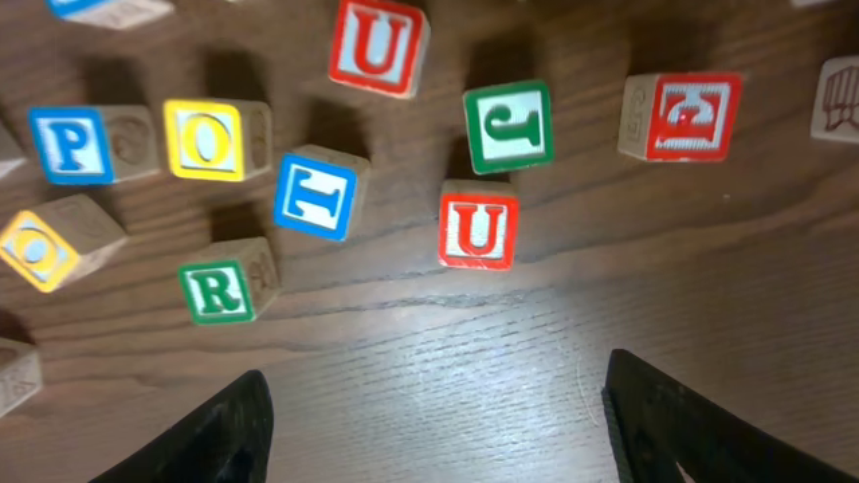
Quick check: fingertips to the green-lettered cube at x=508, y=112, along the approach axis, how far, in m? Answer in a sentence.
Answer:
The fingertips would come level with the green-lettered cube at x=508, y=112 after a forward move of 0.091 metres.
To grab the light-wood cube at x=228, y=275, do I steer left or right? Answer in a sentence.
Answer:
Measured against the claw, the light-wood cube at x=228, y=275 lies left.
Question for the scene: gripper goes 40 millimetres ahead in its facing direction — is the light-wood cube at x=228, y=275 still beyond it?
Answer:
yes
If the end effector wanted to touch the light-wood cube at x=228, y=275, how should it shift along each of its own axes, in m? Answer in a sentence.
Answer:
The gripper should go 0.085 metres left, 0.020 metres down and 0.091 metres forward.
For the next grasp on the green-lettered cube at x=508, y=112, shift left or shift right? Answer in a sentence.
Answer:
In the photo, the green-lettered cube at x=508, y=112 is found to the right of the gripper.
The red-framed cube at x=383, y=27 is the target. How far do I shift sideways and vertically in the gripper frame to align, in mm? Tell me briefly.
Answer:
Move the gripper 15 millimetres left and 76 millimetres up.
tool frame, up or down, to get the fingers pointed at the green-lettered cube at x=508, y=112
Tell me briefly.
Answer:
Move the gripper up.
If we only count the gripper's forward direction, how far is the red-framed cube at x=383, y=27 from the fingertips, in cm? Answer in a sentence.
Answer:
The axial distance from the jaws to the red-framed cube at x=383, y=27 is 9.7 centimetres.
